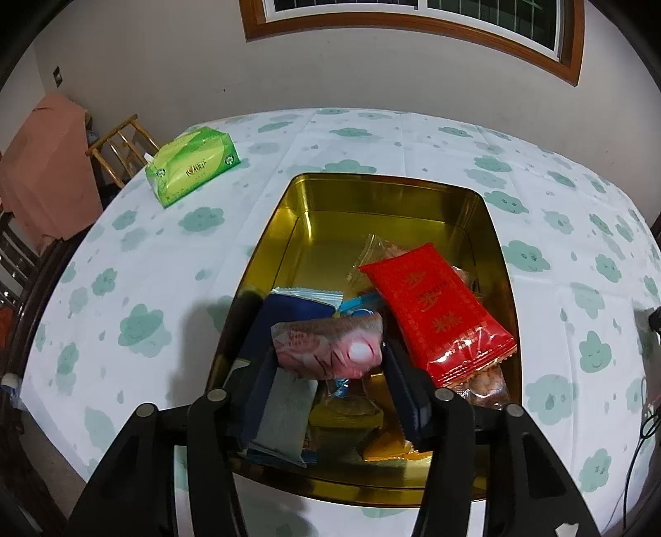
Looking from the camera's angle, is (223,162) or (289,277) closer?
(289,277)

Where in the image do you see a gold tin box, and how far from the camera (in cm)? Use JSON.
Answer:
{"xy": [298, 198], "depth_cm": 23.0}

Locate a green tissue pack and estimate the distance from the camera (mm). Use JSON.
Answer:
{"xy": [191, 165], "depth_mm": 292}

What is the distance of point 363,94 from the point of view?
2.944 feet

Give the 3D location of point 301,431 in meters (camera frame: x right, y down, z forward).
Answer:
(-0.014, 0.078, 0.115)

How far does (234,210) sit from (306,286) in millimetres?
145

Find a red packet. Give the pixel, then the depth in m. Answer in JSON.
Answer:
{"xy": [437, 305], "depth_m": 0.137}

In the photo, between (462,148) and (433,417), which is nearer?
(433,417)

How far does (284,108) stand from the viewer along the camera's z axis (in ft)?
3.305

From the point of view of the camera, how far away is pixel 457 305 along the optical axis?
0.435 ft

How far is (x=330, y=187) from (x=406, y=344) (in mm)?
159

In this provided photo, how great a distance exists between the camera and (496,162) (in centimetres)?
31.4

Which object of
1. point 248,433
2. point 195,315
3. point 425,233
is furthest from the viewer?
point 425,233

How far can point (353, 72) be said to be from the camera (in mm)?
821

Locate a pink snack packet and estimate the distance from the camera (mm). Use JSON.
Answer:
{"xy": [326, 347], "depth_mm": 101}

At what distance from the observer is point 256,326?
16.5 centimetres

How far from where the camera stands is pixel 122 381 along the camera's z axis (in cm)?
16.8

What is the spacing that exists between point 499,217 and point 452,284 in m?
0.176

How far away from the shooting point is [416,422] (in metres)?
0.065

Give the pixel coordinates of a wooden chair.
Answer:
(120, 144)

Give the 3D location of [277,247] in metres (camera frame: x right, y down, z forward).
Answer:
(-0.043, -0.028, 0.204)

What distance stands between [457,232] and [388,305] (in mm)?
136
